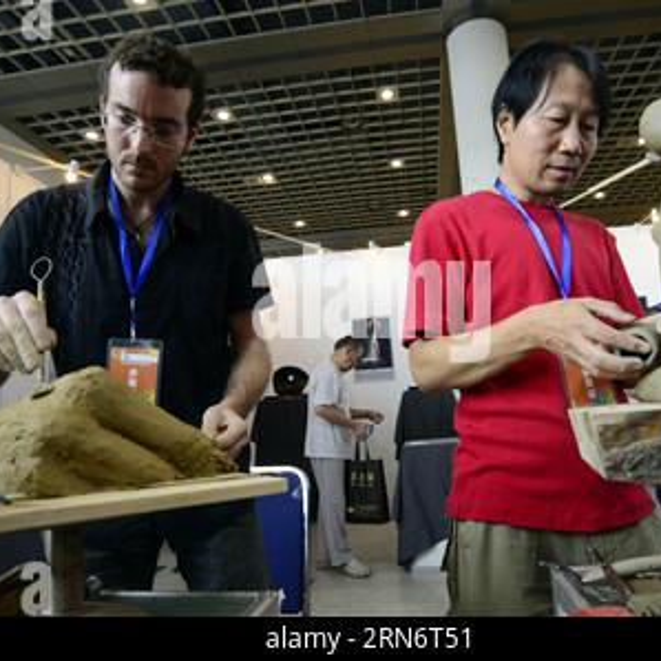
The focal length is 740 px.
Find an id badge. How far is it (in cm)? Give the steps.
Pixel: (135, 365)
Edges: (116, 339), (155, 403)
Span in pixels = √((155 − 116)² + (403 − 339)²) = 75 px
True span ≈ 13.3 cm
Distance = focal length × true span ÷ span in pixels = 740 × 13.3 ÷ 75 = 131.2 cm
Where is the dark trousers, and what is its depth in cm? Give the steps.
Pixel: (193, 544)
Edges: (85, 551), (261, 547)
Span in pixels = √((261 − 85)² + (551 − 547)²) = 176 px
True span ≈ 32.4 cm
Distance = focal length × true span ÷ span in pixels = 740 × 32.4 ÷ 176 = 136.2 cm
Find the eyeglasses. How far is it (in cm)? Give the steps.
Pixel: (149, 129)
Edges: (102, 116), (184, 138)
Span in pixels = √((184 − 102)² + (138 − 116)²) = 85 px
True span ≈ 16.1 cm
Distance = focal length × true span ÷ span in pixels = 740 × 16.1 ÷ 85 = 140.2 cm
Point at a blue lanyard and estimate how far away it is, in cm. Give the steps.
Pixel: (127, 248)
Edges: (111, 177), (135, 337)
Span in pixels = √((135 − 111)² + (337 − 177)²) = 162 px
True span ≈ 32.0 cm
Distance = focal length × true span ÷ span in pixels = 740 × 32.0 ÷ 162 = 146.2 cm
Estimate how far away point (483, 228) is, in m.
1.31
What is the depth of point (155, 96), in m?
1.37
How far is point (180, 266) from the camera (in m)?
1.50
